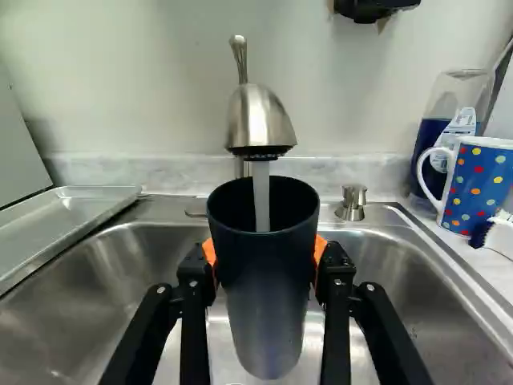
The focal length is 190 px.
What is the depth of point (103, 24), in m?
0.356
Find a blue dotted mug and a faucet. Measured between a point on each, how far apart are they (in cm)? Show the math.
Blue dotted mug: at (479, 162), depth: about 26.6 cm
Faucet: at (349, 210), depth: about 35.1 cm
Gap in the image plane: about 16.8 cm
Depth gap = 35.1 - 26.6 = 8.5 cm
Total distance = sqrt(gap in the image plane^2 + depth gap^2) = sqrt(16.8^2 + 8.5^2) = 18.8 cm
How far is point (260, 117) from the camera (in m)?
0.123
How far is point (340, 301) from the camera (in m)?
0.111
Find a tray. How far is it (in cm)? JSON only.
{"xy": [43, 224], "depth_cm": 36.2}
